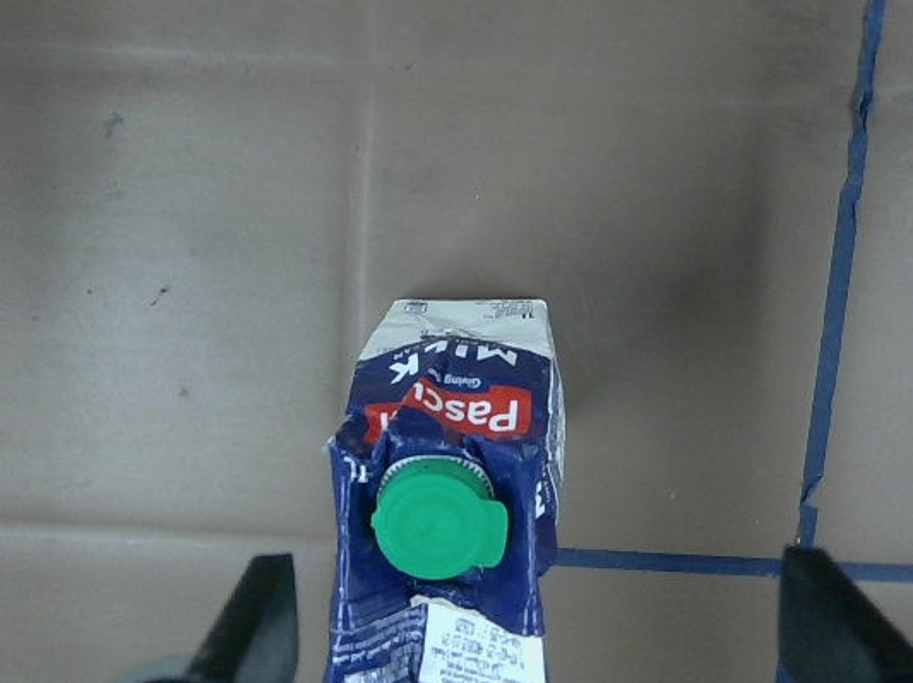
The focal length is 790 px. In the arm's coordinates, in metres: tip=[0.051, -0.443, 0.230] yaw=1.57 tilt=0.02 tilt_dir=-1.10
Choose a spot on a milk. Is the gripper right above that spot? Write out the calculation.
Milk: pixel (446, 540)
Going straight down, the gripper lands at: (524, 484)
Offset right in the picture ~ -0.021 m
Offset up in the picture ~ -0.015 m
Picture right, in the arm's axes = (cos(yaw), sin(yaw)) = (cos(1.57), sin(1.57)) = (0.001, 1.000)
Picture up, in the arm's axes = (-sin(yaw), cos(yaw)) = (-1.000, 0.001)
Move = offset right * picture right + offset up * picture up = -0.021 * (0.001, 1.000) + (-0.015) * (-1.000, 0.001) = (0.015, -0.021) m
Goal = tip + move = (0.051, -0.443) + (0.015, -0.021) = (0.066, -0.464) m
Length of the move = sqrt(0.015**2 + (-0.021)**2) = 0.026 m
Lined up (within 0.02 m)? 0.026 >= 0.02, so no
